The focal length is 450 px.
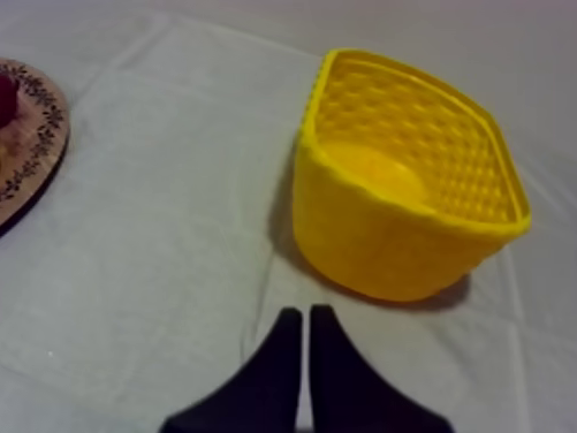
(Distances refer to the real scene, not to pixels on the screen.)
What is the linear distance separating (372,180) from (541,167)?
1.028 feet

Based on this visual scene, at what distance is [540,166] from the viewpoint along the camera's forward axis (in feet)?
1.85

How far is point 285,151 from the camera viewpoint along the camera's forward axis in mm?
432

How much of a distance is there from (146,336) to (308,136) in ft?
0.53

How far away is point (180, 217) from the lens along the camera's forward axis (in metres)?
0.34

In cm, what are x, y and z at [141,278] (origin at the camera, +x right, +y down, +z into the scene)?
(-10.2, 4.2, 29.7)

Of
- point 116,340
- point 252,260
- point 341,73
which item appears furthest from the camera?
point 341,73

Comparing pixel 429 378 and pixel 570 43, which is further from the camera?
pixel 570 43

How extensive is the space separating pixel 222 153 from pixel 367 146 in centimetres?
15.1

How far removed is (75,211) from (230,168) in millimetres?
142

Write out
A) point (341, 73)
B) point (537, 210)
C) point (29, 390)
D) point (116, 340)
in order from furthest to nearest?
point (537, 210)
point (341, 73)
point (116, 340)
point (29, 390)

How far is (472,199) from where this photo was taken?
37.2cm

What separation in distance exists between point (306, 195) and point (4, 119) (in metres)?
0.29

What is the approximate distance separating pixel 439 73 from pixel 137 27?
0.42 m

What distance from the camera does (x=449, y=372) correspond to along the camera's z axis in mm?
303

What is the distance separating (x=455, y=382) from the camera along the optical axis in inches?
11.69

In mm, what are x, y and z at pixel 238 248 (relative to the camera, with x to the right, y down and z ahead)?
(-37, 24, 337)

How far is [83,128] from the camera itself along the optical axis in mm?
385

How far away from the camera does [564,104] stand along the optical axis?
57.3cm

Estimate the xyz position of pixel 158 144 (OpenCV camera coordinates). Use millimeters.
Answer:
(-119, -65, 394)

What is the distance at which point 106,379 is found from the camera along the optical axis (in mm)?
240

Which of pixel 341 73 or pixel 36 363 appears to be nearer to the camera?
pixel 36 363

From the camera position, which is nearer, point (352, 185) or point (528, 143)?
point (352, 185)
